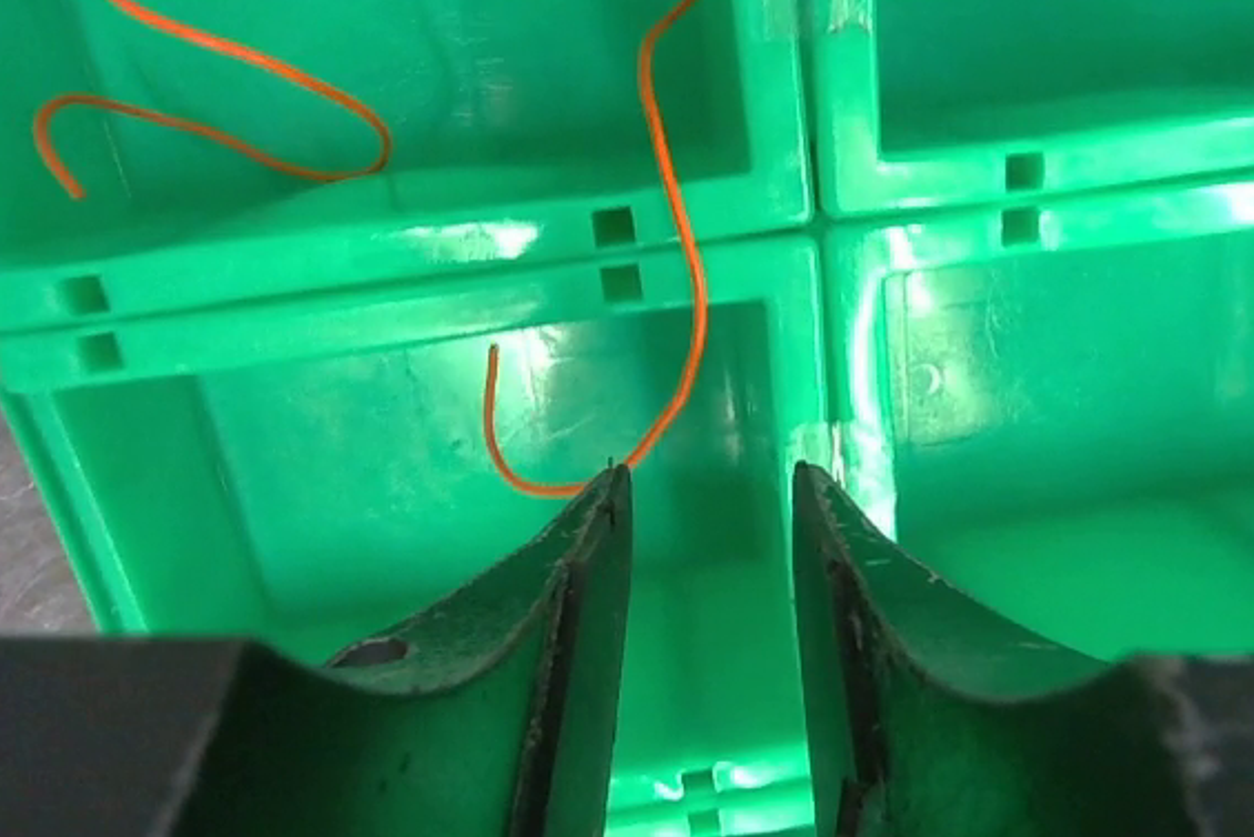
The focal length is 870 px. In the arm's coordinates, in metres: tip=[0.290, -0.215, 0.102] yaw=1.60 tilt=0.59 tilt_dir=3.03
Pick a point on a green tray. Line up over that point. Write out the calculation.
Green tray: pixel (1095, 14)
Where the gripper would land: (681, 357)
Gap right in the image ≈ 0.105 m
Gap up in the image ≈ 0.086 m
Image right, in the arm's axes = (cos(yaw), sin(yaw)) = (cos(1.60), sin(1.60)) = (-0.029, 1.000)
Image up, in the arm's axes = (-sin(yaw), cos(yaw)) = (-1.000, -0.029)
Move = gap right · image right + gap up · image up = 0.105 · (-0.029, 1.000) + 0.086 · (-1.000, -0.029) = (-0.089, 0.103) m
Goal = tip + move = (0.290, -0.215) + (-0.089, 0.103) = (0.201, -0.112) m
Distance to move = √((-0.089)² + 0.103²) = 0.136 m
Lined up before moving (within 0.02 m)? 0.136 ≥ 0.02, so no
